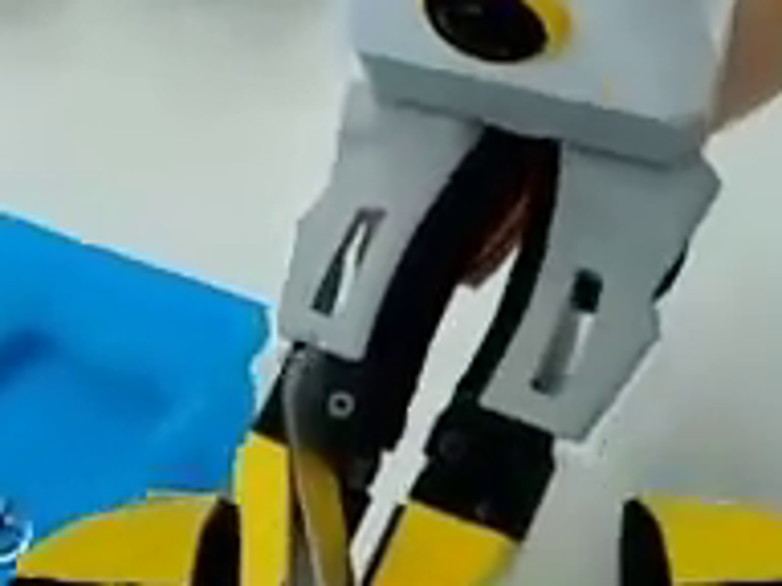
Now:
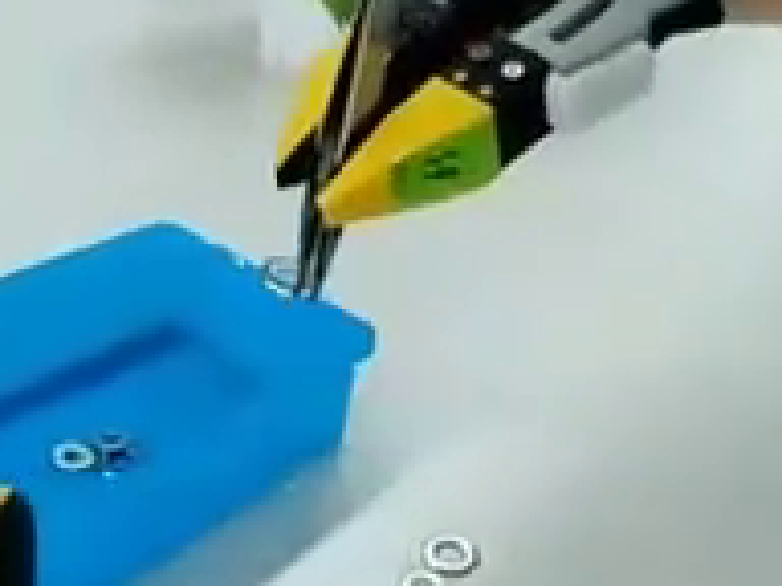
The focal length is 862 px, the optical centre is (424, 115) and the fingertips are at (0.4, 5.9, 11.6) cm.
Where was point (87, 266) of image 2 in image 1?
out of view
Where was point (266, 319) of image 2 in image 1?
[134, 304]
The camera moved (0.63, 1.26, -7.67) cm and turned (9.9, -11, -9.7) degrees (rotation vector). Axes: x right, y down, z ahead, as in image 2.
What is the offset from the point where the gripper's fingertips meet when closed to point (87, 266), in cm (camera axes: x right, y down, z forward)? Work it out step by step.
Match in image 1: out of view, so can't triangulate
Estimated depth ≈ 33.2 cm
Right of the camera ≈ -13.9 cm
Down from the camera ≈ 6.2 cm
From the fingertips = (right, down, depth) - fingertips = (-13.9, 6.2, 33.2) - (0.4, 5.9, 11.6) = (-14.3, 0.3, 21.6) cm
Between the fingers? no
